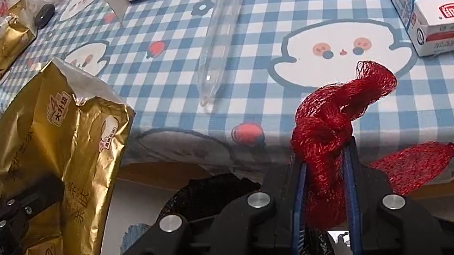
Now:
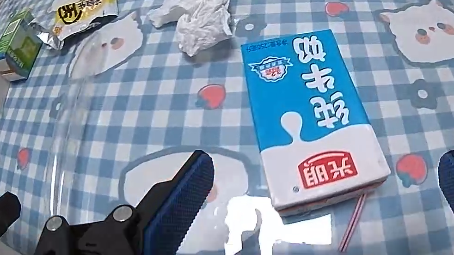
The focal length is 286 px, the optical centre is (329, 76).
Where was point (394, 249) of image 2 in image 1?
out of view
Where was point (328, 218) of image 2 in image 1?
[449, 60]
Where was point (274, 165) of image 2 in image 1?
[424, 6]
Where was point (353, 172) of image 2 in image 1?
out of view
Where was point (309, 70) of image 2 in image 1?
out of view
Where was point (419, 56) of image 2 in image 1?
out of view
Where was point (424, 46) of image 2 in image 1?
out of view
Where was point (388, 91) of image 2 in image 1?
out of view
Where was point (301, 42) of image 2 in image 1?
out of view
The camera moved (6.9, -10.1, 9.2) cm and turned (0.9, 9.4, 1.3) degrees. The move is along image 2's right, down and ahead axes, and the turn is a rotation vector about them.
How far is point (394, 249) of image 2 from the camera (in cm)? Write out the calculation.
In image 1: out of view, so can't triangulate
Depth by eye ≈ 15.2 cm
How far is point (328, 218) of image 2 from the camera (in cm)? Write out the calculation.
In image 1: (449, 60)
Lens distortion: too large to triangulate
Depth by eye ≈ 16.3 cm
